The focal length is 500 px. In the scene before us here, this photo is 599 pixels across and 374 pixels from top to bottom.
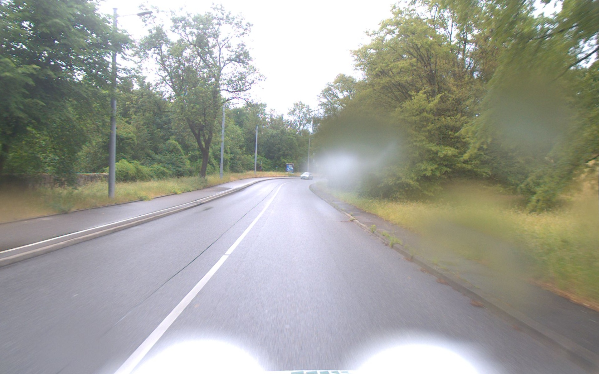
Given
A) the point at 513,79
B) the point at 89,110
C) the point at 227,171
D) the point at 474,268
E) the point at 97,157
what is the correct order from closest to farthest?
the point at 513,79 < the point at 474,268 < the point at 89,110 < the point at 97,157 < the point at 227,171

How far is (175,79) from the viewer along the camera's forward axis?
47.6 m

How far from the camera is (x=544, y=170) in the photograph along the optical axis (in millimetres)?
11184

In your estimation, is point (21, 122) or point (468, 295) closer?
point (468, 295)

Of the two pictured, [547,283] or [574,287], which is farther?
[547,283]

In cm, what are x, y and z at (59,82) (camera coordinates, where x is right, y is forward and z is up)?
(-874, 1797, 345)

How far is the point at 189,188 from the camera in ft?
126

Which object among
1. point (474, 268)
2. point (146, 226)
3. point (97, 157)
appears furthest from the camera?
point (97, 157)

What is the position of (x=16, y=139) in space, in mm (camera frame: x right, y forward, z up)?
(-10136, 17709, 1488)

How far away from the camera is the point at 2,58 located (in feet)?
48.5

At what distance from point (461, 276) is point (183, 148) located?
60695 mm

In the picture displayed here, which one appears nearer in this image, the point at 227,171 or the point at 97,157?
the point at 97,157

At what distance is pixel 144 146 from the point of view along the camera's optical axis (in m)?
55.7

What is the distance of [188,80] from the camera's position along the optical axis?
146ft

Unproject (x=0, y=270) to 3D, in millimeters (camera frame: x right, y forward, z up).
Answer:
(-5060, 8382, -1378)

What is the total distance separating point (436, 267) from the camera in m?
9.13

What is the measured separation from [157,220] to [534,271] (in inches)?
523

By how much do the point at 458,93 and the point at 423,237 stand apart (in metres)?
13.0

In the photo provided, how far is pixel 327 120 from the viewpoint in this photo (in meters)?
62.1

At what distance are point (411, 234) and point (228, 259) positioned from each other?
6.58 metres

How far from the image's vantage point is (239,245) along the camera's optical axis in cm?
1218

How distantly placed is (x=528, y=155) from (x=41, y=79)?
21.9 m

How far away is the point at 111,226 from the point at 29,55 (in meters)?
6.38
